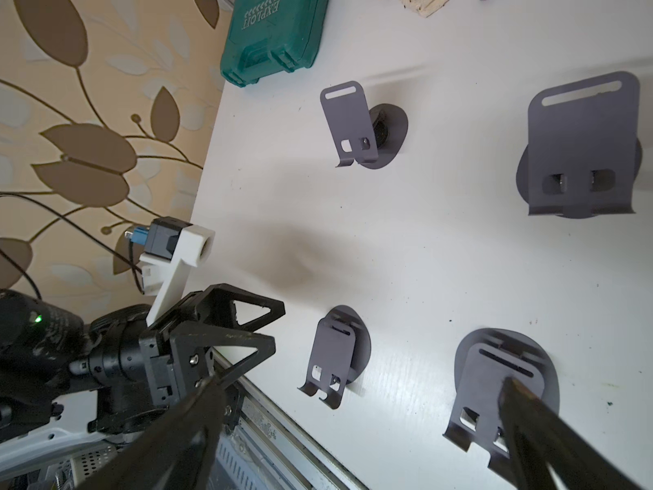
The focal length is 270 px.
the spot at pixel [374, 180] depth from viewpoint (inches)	13.7
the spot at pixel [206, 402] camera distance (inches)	3.7
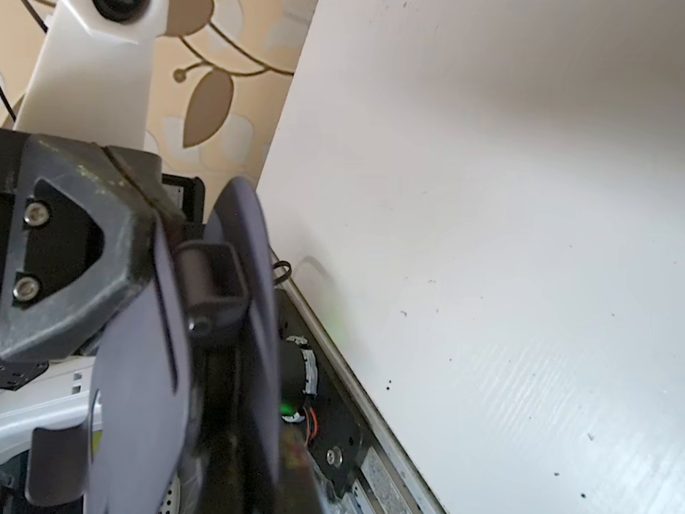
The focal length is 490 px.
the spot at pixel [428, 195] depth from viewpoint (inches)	15.3
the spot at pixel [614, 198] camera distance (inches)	10.9
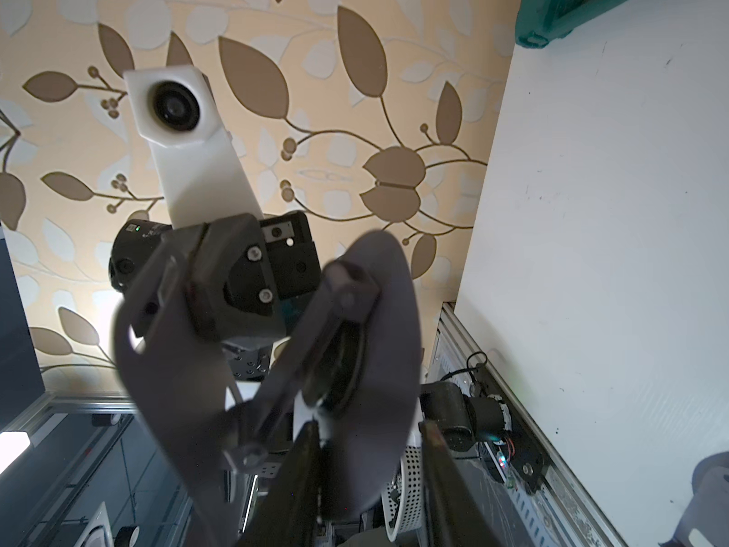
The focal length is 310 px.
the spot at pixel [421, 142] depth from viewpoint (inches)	25.3
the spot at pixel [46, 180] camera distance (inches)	24.0
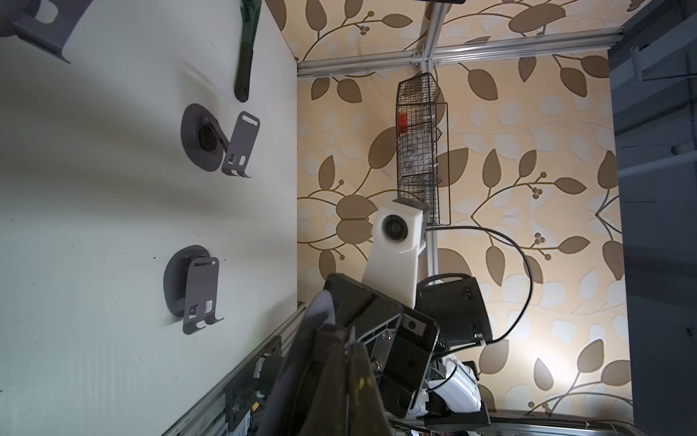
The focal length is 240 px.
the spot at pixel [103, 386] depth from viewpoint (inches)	8.7
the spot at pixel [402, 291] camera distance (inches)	8.4
